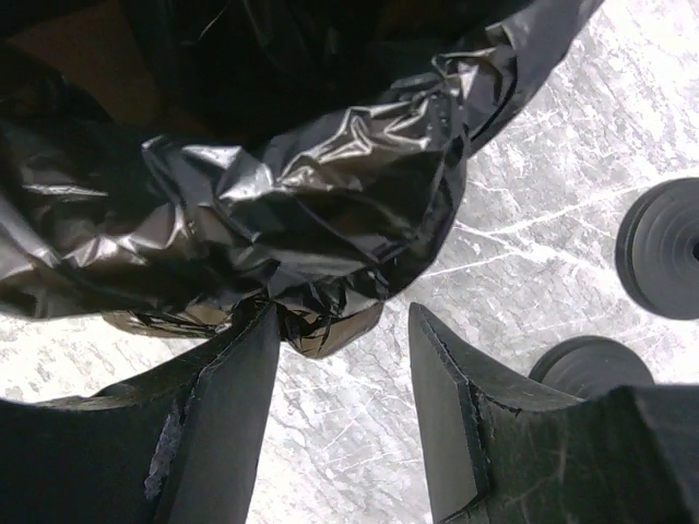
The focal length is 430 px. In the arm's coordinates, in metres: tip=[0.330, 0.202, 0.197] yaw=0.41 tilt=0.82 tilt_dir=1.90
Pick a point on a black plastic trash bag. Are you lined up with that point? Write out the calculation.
Black plastic trash bag: pixel (173, 199)
Where the gripper would land, going straight down: (333, 270)
Offset right in the picture: about -0.035 m
Offset up in the picture: about 0.034 m
Picture right, in the arm's axes = (cos(yaw), sin(yaw)) = (cos(0.41), sin(0.41)) = (0.917, 0.399)
Picture up, in the arm's axes = (-sin(yaw), cos(yaw)) = (-0.399, 0.917)
Move = offset right * picture right + offset up * picture up = -0.035 * (0.917, 0.399) + 0.034 * (-0.399, 0.917) = (-0.046, 0.017) m
Goal = tip + move = (0.330, 0.202) + (-0.046, 0.017) = (0.284, 0.219) m
Length of the move = sqrt((-0.046)^2 + 0.017^2) = 0.049 m
Lined up (within 0.02 m)? 0.049 >= 0.02, so no
